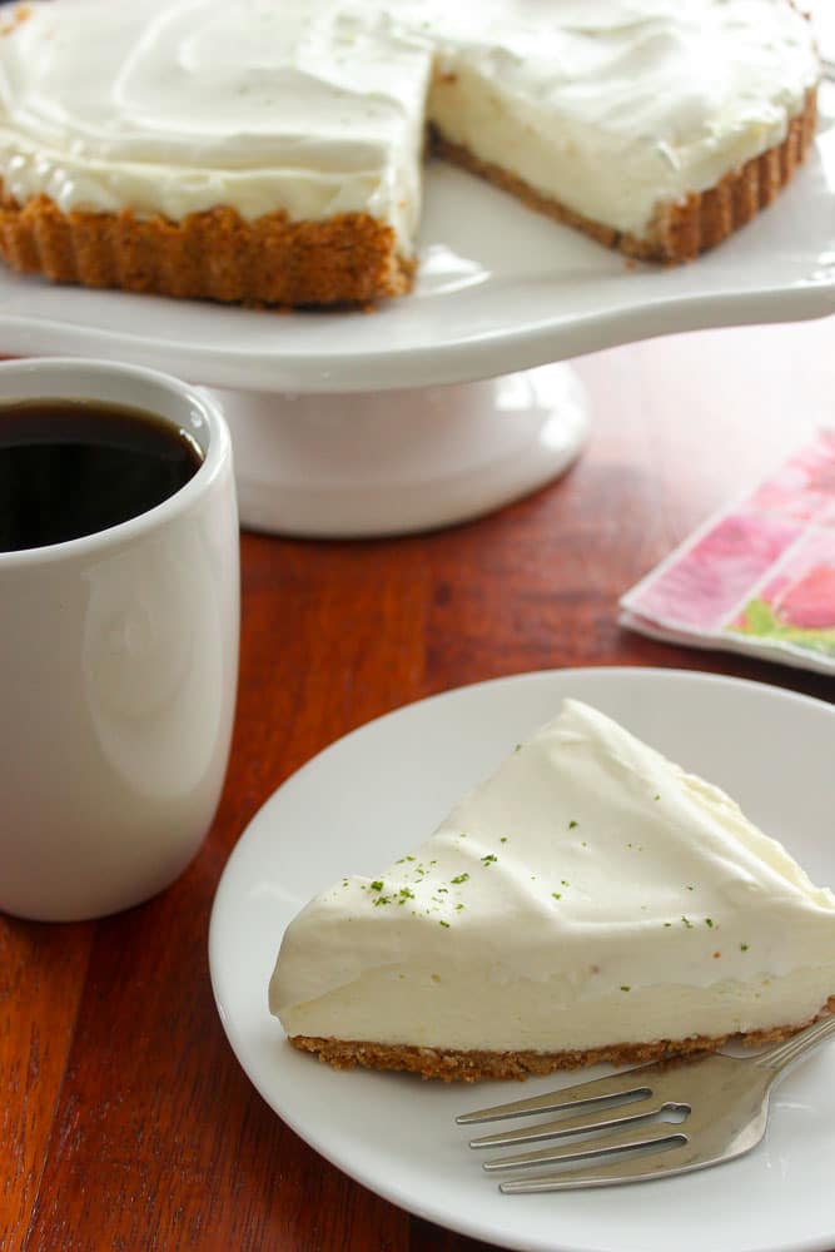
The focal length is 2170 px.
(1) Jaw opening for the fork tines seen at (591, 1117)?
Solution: about 2.1cm
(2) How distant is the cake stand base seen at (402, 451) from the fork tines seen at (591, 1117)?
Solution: about 25.1cm
